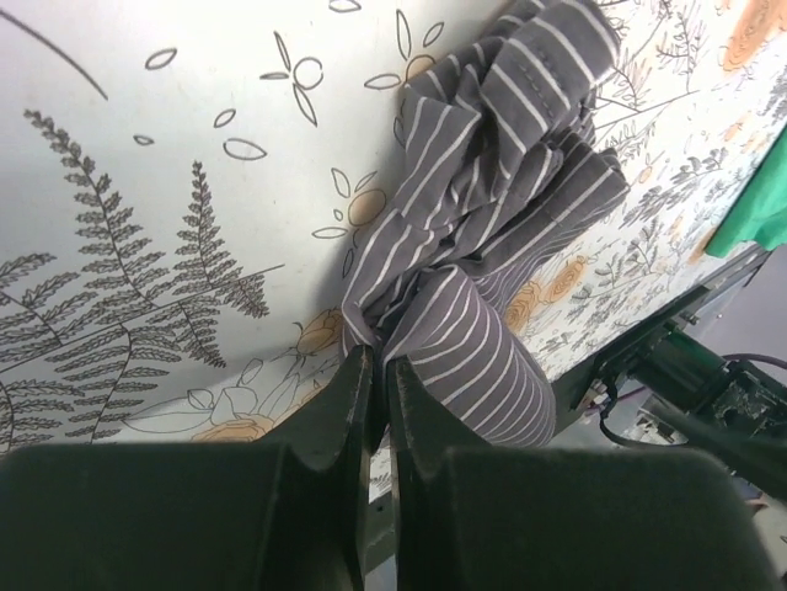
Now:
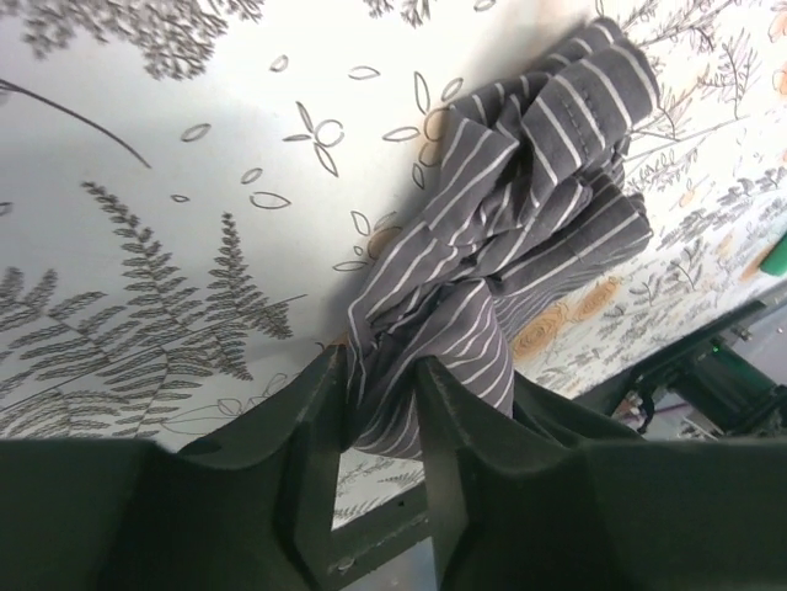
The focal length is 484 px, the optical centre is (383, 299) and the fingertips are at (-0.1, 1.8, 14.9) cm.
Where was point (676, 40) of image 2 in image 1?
[639, 2]
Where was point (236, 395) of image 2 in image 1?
[208, 385]
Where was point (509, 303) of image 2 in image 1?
[496, 278]
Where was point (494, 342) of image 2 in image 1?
[481, 324]
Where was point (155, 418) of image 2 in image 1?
[115, 413]
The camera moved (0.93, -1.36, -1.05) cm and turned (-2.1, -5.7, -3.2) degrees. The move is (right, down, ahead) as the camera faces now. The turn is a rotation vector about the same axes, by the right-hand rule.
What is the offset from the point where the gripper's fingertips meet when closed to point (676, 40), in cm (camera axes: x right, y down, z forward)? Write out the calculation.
Match in image 1: (639, 2)
Lens distortion: small
Corrected for the turn = (639, 2) rotated by (2.1, 5.7, 3.2) degrees = (730, -25)
Shift in y = -25 − 40 = -65 px
Pixels from centre = -25 − 299 = -324 px
Depth = (focal length × move down − pixels from centre × move ahead) / shift = (484 × (-1.36) − (-324) × (-1.05)) / (-65) = (-658.24 − 340.2) / (-65) = -998.44 / (-65) = 15.4 cm
Right of the camera ≈ 9.5 cm
Down from the camera ≈ -8.4 cm
Offset = (right, down, depth) − fingertips = (9.5, -8.4, 15.4) − (-0.1, 1.8, 14.9) = (9.6, -10.2, 0.5) cm
Between the fingers? no
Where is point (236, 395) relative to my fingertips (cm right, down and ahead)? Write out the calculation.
Match in image 1: (208, 385)
Lens distortion: small
Corrected for the turn = (208, 385) rotated by (2.1, 5.7, 3.2) degrees = (258, 356)
Shift in y = 356 − 395 = -39 px
Pixels from centre = 356 − 299 = 57 px
Depth = (focal length × move down − pixels from centre × move ahead) / shift = (484 × (-1.36) − 57 × (-1.05)) / (-39) = (-658.24 − (-59.85)) / (-39) = -598.39 / (-39) = 15.3 cm
Right of the camera = (x − centre x) × depth / focal length = (236 − 383) × 15.3 / 484 = -4.6 cm
Down from the camera = (y − centre y) × depth / focal length = (395 − 299) × 15.3 / 484 = 3.0 cm
Offset = (right, down, depth) − fingertips = (-4.6, 3.0, 15.3) − (-0.1, 1.8, 14.9) = (-4.5, 1.2, 0.4) cm
Between the fingers? maybe
